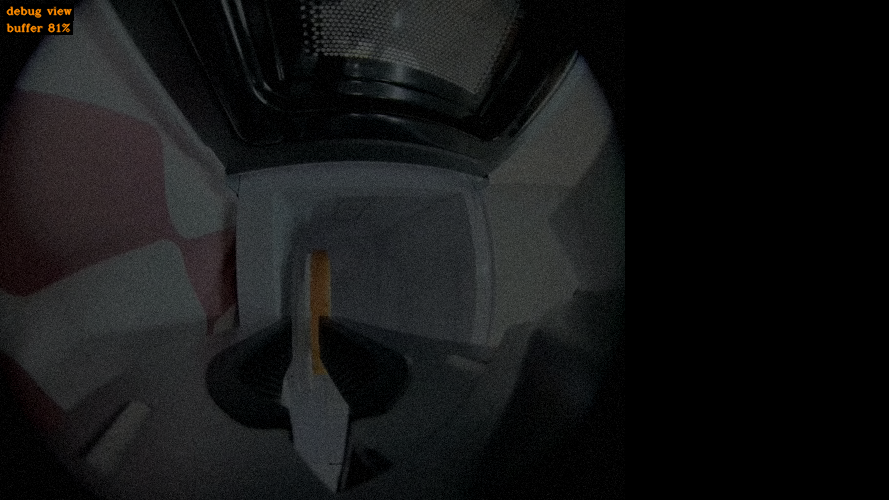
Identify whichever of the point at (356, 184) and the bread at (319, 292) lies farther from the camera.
bread at (319, 292)
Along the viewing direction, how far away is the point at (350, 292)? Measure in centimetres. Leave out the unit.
33.8
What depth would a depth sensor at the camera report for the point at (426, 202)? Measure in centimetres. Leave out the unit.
13.7
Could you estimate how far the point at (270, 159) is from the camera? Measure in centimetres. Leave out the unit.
8.6
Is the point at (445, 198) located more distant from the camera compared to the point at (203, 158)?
Yes.
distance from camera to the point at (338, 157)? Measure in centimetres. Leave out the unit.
8.8
